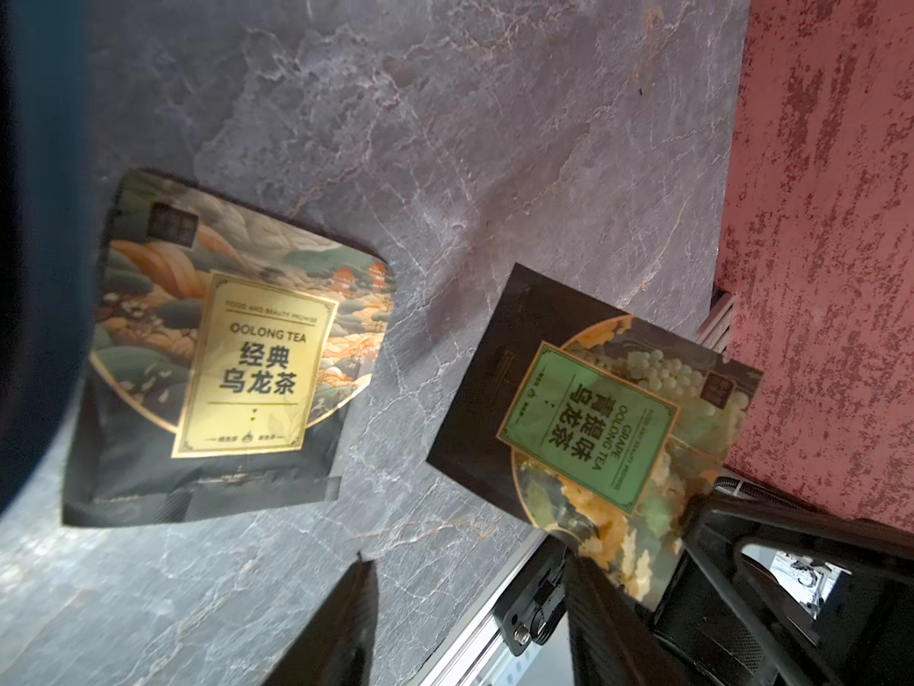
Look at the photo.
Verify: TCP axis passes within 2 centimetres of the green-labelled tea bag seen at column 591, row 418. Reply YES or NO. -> NO
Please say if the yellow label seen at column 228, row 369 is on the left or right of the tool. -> Left
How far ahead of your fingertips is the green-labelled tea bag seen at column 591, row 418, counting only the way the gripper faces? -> 4.7 centimetres
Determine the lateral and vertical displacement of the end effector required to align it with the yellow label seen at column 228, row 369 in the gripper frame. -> Left 7.1 centimetres / up 3.1 centimetres
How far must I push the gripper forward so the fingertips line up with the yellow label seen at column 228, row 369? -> 4.0 centimetres
